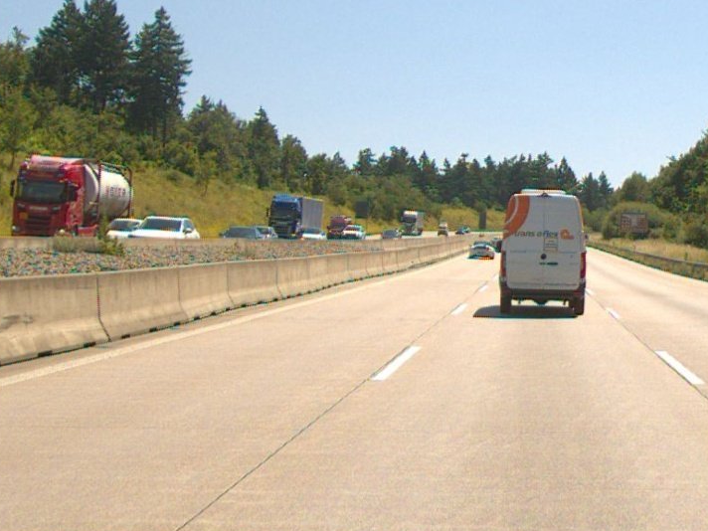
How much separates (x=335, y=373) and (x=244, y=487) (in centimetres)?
917

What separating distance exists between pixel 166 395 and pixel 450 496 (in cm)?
728

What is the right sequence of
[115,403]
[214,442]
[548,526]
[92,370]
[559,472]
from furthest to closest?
[92,370], [115,403], [214,442], [559,472], [548,526]

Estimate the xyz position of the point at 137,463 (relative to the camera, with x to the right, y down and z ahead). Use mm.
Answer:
(-1485, 1315, 11557)

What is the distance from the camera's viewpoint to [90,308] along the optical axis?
24.7m

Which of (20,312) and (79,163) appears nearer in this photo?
(20,312)

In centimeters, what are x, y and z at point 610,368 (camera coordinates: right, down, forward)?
(323, 125, 2015)

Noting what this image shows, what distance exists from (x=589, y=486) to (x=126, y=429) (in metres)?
4.80

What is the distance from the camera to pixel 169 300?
29983 mm

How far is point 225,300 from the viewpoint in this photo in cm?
3628

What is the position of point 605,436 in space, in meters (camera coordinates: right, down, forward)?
(2.05, 1.34, 13.08)

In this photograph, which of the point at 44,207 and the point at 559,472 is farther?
the point at 44,207

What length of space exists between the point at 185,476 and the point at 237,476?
1.14ft

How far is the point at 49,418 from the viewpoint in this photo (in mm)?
14540

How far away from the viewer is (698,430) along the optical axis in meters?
13.4

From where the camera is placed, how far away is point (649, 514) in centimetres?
909

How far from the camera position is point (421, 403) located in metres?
15.9

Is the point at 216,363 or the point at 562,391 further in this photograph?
the point at 216,363

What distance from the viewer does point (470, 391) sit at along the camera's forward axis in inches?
675

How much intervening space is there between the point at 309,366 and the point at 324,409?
200 inches

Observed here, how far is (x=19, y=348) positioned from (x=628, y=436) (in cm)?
1043

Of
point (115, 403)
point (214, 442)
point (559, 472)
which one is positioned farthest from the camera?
point (115, 403)

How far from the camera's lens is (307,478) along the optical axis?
1075cm
